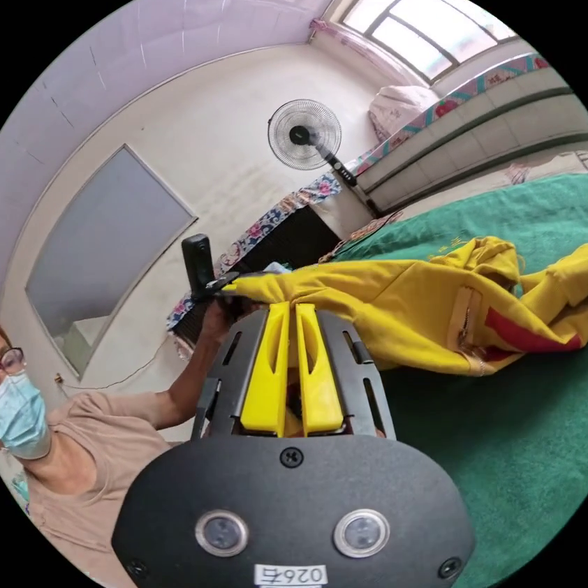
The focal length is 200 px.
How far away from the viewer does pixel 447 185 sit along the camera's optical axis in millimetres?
1330

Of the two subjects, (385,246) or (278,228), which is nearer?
(385,246)

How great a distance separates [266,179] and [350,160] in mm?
1289

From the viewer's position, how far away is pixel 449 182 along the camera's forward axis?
129.2cm

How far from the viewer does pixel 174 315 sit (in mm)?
1831

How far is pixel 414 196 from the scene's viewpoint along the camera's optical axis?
1735 millimetres

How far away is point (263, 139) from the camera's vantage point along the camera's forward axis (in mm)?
2123

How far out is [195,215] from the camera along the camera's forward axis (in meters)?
1.995

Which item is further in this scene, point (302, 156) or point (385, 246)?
point (302, 156)

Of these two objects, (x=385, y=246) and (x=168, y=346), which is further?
(x=168, y=346)

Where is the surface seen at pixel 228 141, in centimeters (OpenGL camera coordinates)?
(-85.2, 197.0, -204.2)

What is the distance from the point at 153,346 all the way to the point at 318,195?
262.1 centimetres

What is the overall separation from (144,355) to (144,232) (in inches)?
57.08

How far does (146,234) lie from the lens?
1.876m

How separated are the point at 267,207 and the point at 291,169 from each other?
61.2cm

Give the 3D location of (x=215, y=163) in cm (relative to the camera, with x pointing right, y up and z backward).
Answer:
(-96.1, 161.0, -202.4)

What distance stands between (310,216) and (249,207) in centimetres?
70.1

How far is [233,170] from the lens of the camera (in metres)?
2.076

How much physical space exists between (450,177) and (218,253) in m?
2.447

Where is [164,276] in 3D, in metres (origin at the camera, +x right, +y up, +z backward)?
(-1.463, 0.222, -1.957)

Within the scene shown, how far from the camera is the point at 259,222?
1979 millimetres
